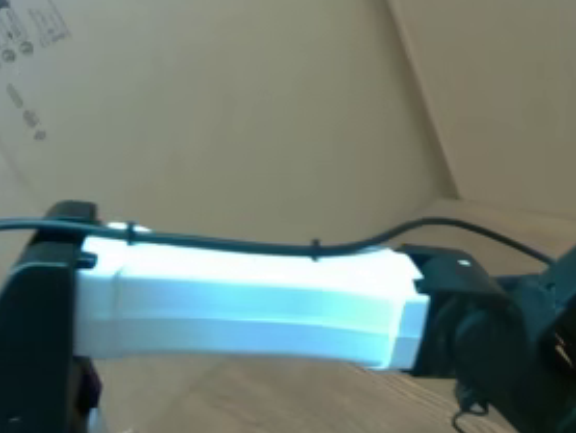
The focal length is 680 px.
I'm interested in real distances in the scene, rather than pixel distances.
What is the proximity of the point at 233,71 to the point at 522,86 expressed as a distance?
0.434m

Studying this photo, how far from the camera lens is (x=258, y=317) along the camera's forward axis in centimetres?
35.6

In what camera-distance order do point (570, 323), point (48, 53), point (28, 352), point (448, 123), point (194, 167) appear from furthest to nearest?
1. point (448, 123)
2. point (194, 167)
3. point (48, 53)
4. point (570, 323)
5. point (28, 352)

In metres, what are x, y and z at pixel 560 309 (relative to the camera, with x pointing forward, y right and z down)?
(0.381, 0.162, 0.055)

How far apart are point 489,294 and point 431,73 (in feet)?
2.628

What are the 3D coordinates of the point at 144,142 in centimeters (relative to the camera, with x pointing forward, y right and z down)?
(101.3, -20.1, -10.5)

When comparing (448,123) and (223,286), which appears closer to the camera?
(223,286)

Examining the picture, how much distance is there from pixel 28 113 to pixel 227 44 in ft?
0.980

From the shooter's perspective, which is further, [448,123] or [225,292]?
[448,123]

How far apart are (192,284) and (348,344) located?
90 millimetres

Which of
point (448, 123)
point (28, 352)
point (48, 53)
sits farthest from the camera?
point (448, 123)

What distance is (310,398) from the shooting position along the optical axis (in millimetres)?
915

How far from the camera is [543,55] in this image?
34.63 inches

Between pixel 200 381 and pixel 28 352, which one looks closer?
pixel 28 352

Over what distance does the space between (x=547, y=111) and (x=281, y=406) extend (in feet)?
1.828

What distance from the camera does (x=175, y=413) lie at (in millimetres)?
1051

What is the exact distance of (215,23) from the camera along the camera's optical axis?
103.8 centimetres

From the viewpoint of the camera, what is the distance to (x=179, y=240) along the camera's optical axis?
1.231 ft

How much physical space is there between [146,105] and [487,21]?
0.499 meters

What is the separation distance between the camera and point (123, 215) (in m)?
1.013

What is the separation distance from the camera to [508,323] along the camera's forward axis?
36.4 centimetres

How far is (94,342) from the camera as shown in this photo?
0.345 m

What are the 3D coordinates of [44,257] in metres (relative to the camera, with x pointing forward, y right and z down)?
(0.331, -0.111, 0.019)
